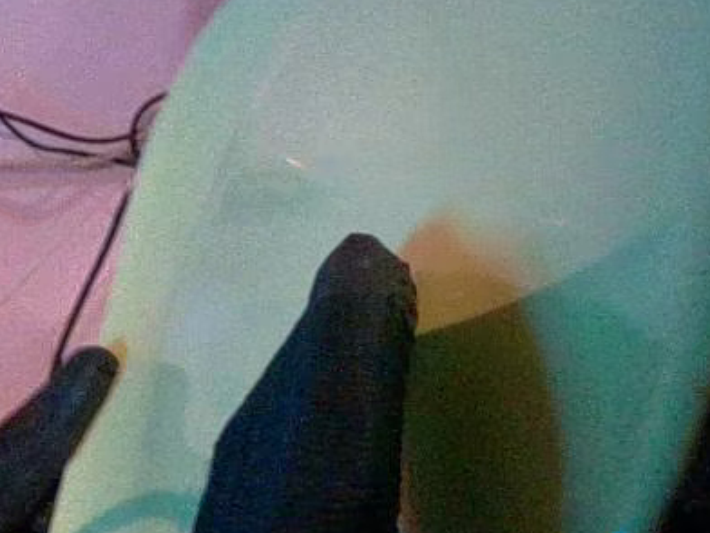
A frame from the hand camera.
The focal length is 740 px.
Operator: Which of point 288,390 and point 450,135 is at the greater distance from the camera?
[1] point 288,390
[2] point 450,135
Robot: 2
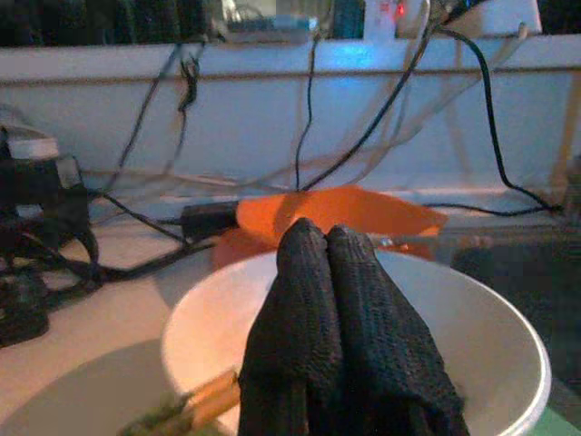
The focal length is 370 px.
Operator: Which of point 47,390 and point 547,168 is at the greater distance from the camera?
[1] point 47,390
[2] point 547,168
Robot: 2
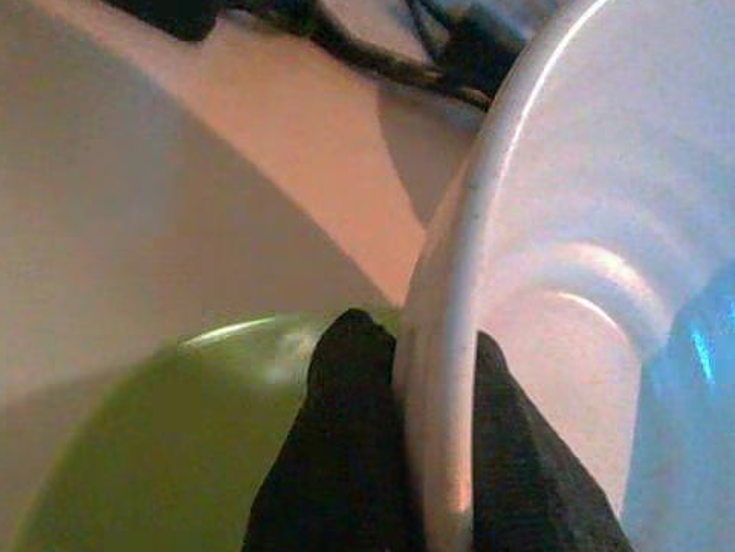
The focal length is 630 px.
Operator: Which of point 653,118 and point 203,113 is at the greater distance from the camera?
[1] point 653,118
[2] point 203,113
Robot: 2
